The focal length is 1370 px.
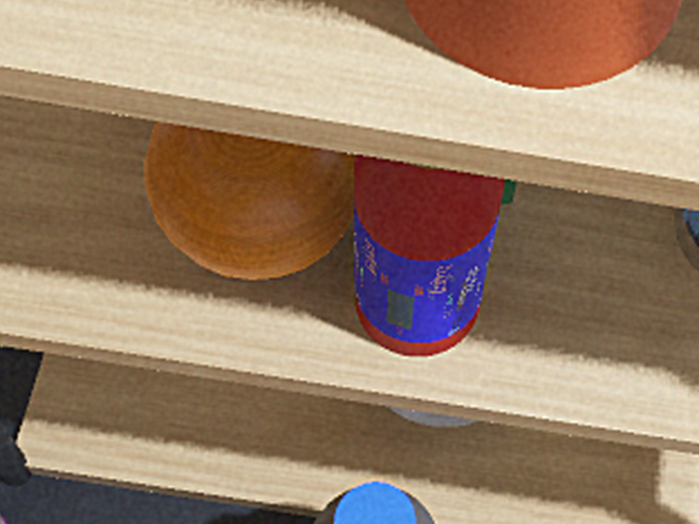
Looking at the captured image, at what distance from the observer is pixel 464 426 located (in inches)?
26.98

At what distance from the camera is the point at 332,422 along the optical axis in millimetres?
688

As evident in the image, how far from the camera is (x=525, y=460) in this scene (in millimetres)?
678

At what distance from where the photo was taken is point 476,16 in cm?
30.4

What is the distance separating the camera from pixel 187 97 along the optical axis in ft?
1.056

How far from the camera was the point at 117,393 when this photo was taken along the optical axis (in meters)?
0.695

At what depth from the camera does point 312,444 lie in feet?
2.242

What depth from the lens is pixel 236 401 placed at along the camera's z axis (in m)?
0.693

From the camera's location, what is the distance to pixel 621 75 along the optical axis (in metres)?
0.323
